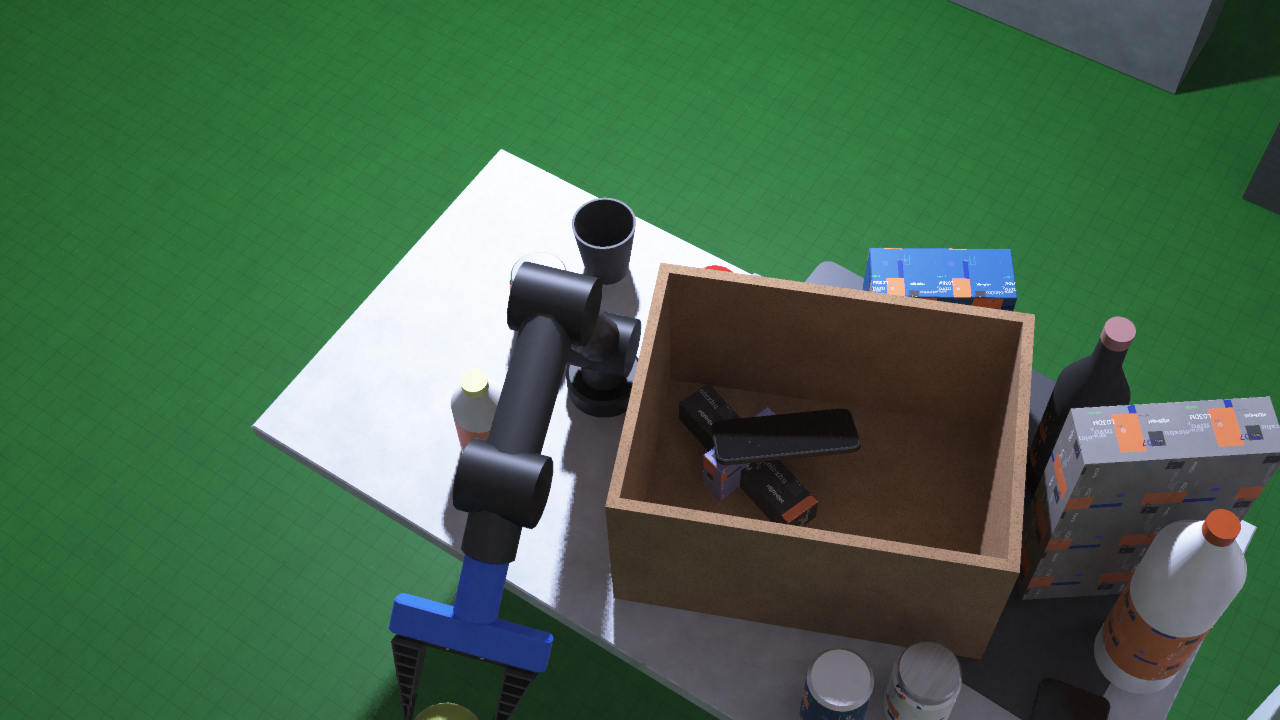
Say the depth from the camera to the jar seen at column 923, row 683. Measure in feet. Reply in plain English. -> Looking through the camera, the jar seen at column 923, row 683 is about 4.9 feet away.
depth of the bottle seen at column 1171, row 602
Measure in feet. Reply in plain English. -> Judging by eye, the bottle seen at column 1171, row 602 is 4.6 feet from the camera.
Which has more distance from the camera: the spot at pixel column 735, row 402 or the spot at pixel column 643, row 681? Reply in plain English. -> Comparing how far the spot at pixel column 643, row 681 and the spot at pixel column 735, row 402 are from the camera, the farther is the spot at pixel column 643, row 681.
